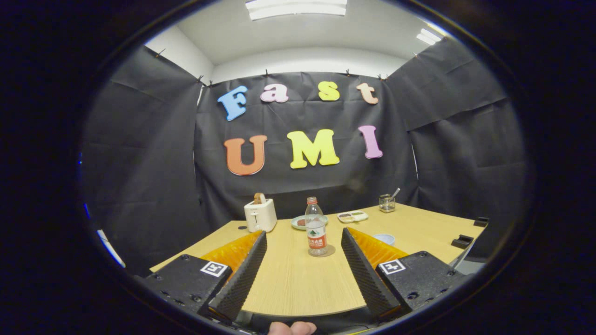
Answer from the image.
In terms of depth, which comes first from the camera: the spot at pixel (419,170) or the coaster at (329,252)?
the coaster at (329,252)

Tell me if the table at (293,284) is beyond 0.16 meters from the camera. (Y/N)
Y

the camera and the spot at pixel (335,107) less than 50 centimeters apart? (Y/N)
N

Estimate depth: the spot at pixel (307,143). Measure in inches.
41.6 inches

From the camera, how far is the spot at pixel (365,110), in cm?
113.4 centimeters

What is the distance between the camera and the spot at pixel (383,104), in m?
1.136 meters

